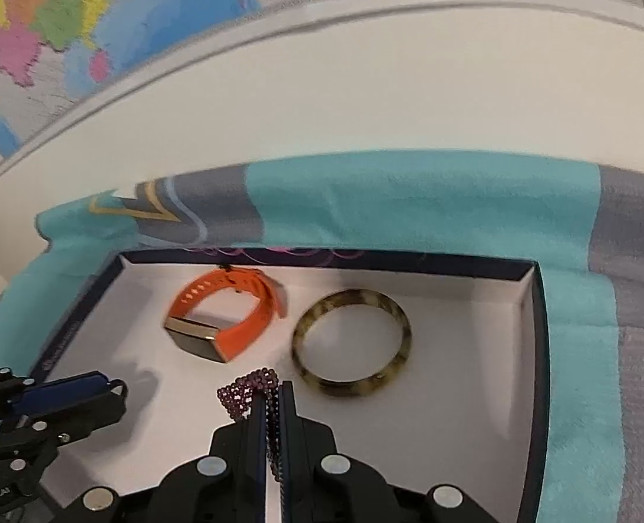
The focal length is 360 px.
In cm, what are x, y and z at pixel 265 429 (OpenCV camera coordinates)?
(-1.5, 4.6, 9.1)

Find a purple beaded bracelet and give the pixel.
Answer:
(251, 391)

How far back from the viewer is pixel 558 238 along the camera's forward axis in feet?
0.66

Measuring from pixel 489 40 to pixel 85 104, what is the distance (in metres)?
0.36

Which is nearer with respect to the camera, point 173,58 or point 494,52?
point 494,52

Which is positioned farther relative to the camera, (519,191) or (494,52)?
(519,191)

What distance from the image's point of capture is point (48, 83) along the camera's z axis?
0.28 m

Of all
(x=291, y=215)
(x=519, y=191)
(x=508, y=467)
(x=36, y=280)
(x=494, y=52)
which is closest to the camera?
(x=508, y=467)

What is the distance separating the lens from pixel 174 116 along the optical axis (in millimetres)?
275

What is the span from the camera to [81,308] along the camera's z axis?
233mm

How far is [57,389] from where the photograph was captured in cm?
14.9

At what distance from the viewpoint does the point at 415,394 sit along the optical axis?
152mm

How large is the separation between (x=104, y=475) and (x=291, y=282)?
0.16 meters

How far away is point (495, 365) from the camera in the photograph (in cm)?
15.1

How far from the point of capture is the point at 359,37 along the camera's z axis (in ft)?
0.63

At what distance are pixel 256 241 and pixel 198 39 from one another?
0.579ft

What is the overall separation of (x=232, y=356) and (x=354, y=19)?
0.695ft

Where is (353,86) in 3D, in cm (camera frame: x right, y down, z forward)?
(2.3, -11.4, 21.6)
